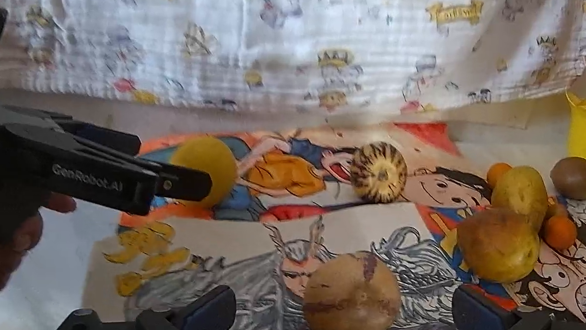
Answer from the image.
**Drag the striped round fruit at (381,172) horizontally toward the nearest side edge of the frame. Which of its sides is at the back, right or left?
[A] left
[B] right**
A

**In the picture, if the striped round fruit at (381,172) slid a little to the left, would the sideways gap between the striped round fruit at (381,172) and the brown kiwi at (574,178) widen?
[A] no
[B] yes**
B

